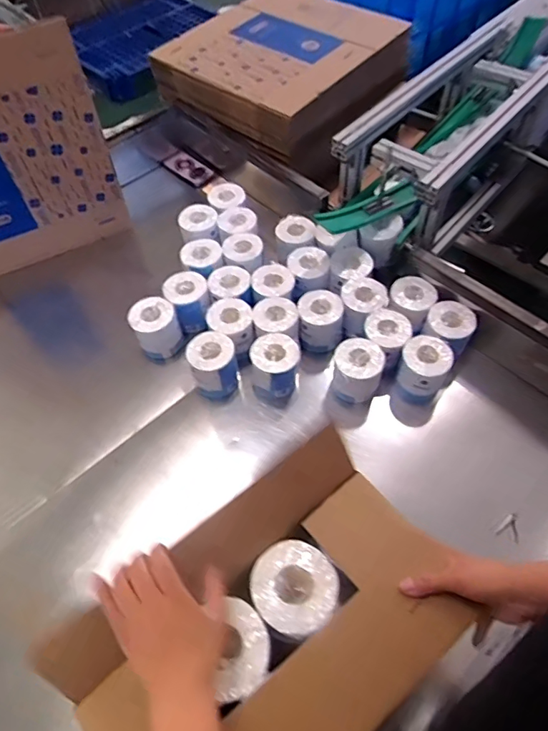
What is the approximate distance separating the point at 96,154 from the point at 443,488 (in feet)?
3.725

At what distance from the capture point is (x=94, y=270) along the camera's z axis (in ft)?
4.598

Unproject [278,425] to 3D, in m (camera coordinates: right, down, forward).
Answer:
(0.010, 0.130, 1.055)

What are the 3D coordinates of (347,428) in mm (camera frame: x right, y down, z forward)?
(158, 135, 1055)

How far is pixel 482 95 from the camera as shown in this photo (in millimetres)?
1441

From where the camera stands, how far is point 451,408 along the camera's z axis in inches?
45.42

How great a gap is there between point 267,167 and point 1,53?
64.3cm

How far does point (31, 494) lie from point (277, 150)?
1112mm

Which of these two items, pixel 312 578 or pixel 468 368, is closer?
pixel 312 578

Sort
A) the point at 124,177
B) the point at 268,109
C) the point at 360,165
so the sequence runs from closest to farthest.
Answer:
the point at 360,165, the point at 268,109, the point at 124,177

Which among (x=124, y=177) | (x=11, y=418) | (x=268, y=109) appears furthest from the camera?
(x=124, y=177)

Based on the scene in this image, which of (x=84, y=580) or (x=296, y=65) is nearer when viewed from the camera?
(x=84, y=580)

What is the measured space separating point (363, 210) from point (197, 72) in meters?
0.696

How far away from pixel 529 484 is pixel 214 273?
0.848 m

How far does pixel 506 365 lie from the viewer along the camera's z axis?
3.691 ft

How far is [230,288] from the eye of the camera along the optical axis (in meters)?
1.138

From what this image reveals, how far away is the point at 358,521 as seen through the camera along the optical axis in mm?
590

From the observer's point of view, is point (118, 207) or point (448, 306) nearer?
point (448, 306)

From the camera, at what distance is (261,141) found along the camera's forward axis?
144.9 centimetres

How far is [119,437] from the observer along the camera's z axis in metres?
1.044

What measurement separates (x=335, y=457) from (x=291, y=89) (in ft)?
3.862

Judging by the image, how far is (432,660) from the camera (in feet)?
1.713

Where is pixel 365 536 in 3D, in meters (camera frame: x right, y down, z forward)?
(0.108, 0.203, 0.582)
